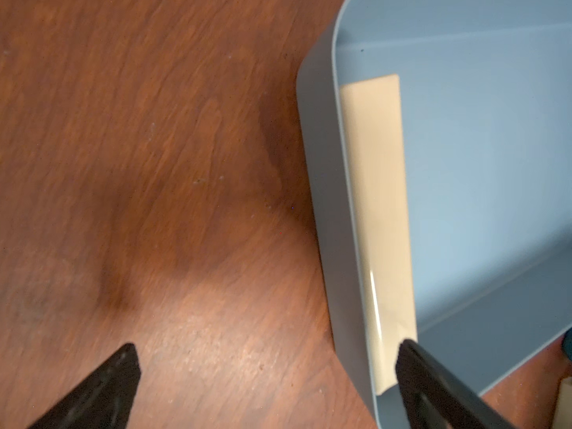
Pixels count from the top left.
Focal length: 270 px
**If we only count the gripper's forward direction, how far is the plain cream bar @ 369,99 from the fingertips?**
Roughly 3.7 cm ahead of the tips.

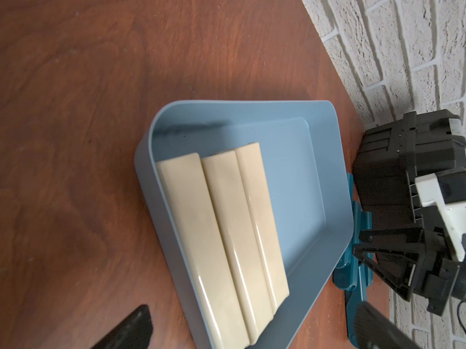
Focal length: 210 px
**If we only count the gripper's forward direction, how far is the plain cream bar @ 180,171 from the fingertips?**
Roughly 4.3 cm ahead of the tips.

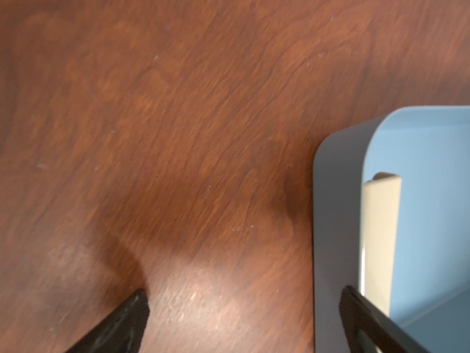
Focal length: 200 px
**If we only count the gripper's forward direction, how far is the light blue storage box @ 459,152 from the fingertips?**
Roughly 10.7 cm ahead of the tips.

